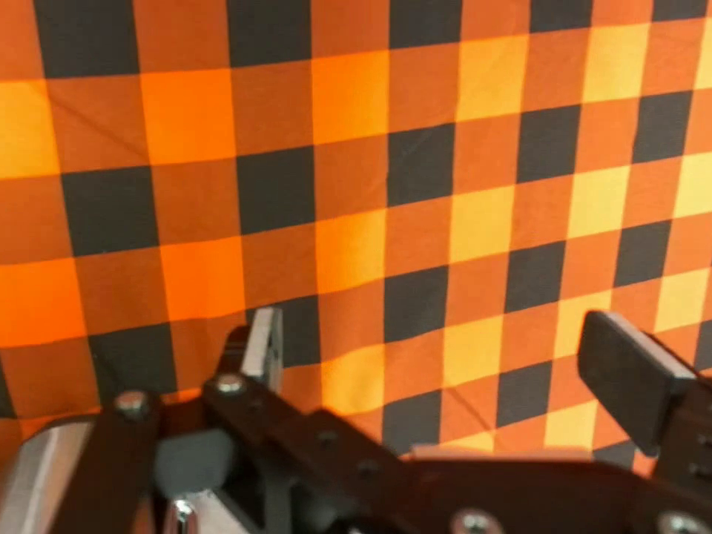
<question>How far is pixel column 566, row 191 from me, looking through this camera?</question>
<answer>33.1 cm</answer>
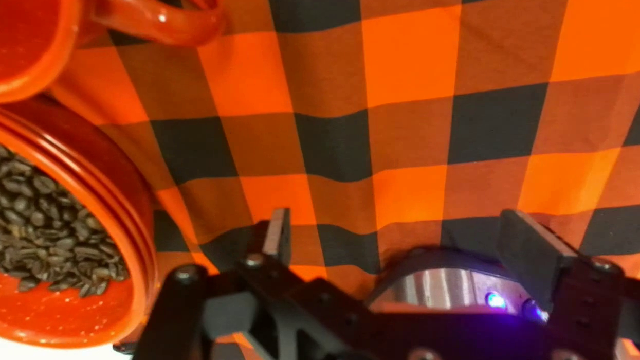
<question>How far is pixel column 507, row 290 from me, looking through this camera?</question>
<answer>23.5 cm</answer>
